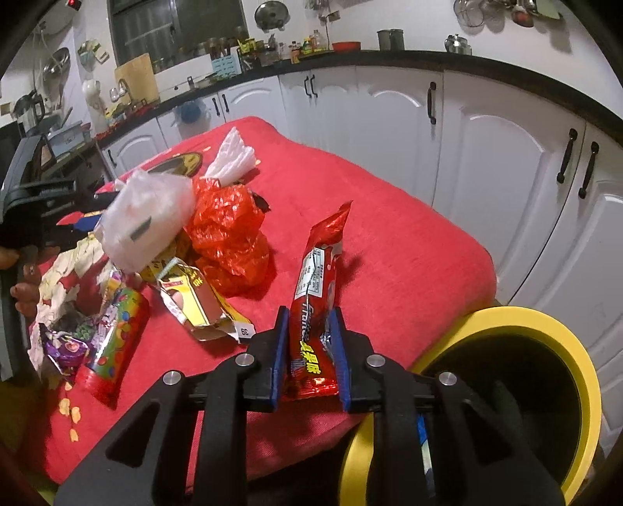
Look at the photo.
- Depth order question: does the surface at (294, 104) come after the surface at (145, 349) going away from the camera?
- yes
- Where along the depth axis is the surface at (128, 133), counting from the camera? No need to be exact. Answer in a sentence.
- The z-distance from the camera to the surface at (128, 133) is 1.01 meters.
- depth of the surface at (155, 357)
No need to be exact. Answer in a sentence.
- The depth of the surface at (155, 357) is 0.13 meters.
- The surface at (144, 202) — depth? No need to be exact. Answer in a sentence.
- The camera is separated from the surface at (144, 202) by 0.11 meters.
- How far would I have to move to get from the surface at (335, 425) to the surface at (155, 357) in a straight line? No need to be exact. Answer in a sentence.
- A straight line from the surface at (335, 425) to the surface at (155, 357) would be 0.12 meters long.
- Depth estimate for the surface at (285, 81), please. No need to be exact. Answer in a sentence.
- The picture puts the surface at (285, 81) at a depth of 1.21 meters.
